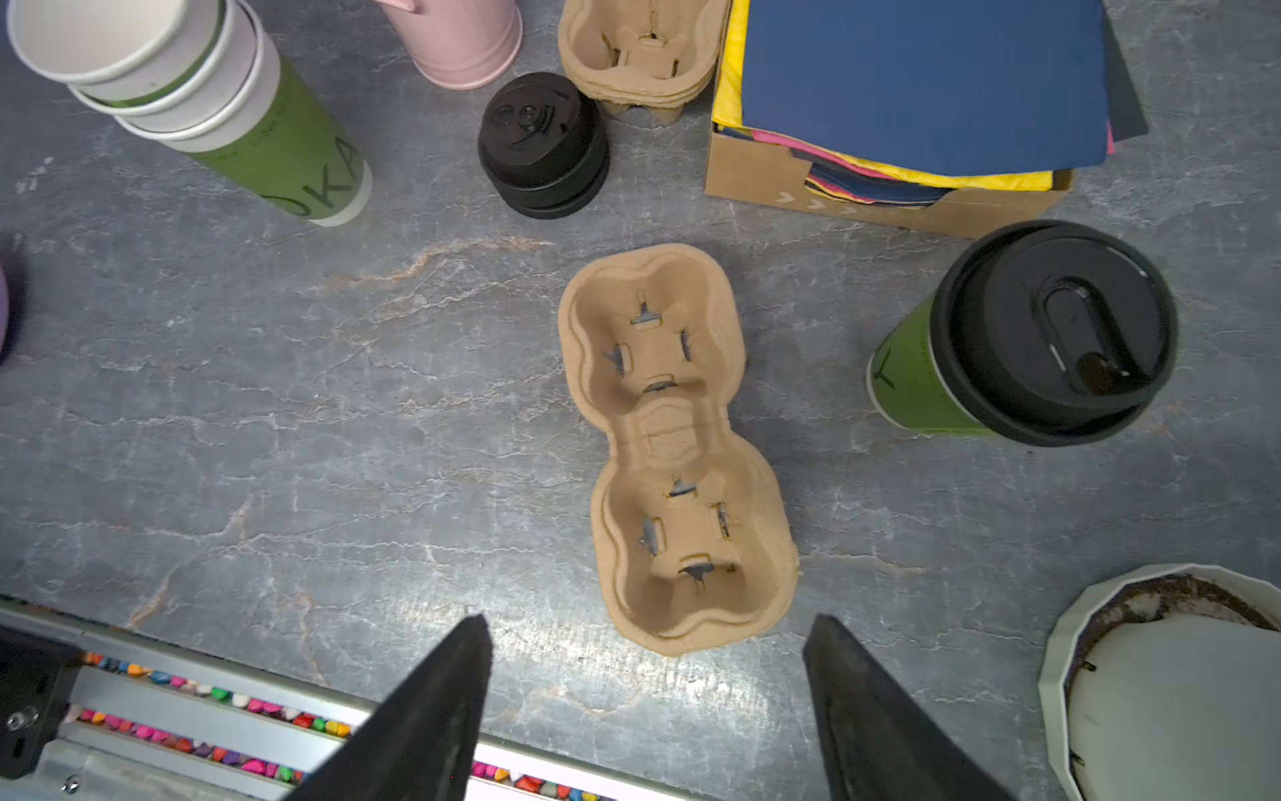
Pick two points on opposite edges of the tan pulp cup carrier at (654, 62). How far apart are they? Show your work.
Actual size ≈ 9.9 cm
Edge pixels: (562, 62), (716, 62)
Size in the image = 716 − 562 = 154 px
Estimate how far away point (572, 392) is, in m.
0.263
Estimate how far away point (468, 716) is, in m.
0.084
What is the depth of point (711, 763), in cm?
26.3
